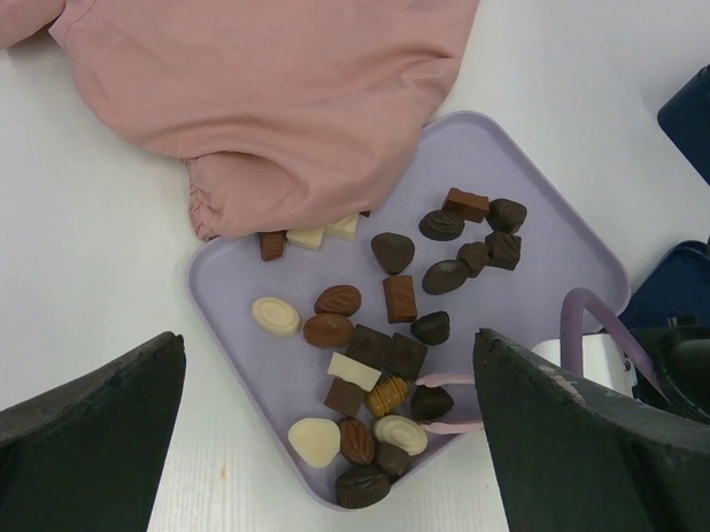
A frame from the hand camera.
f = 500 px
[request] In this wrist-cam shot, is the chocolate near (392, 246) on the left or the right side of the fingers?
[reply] Right
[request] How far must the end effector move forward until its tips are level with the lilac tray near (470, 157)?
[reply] Roughly 28.0 centimetres
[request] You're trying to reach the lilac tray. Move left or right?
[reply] Right
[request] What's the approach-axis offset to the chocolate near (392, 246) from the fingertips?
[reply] Roughly 17.8 centimetres
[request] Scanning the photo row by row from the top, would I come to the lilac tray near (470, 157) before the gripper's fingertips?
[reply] Yes
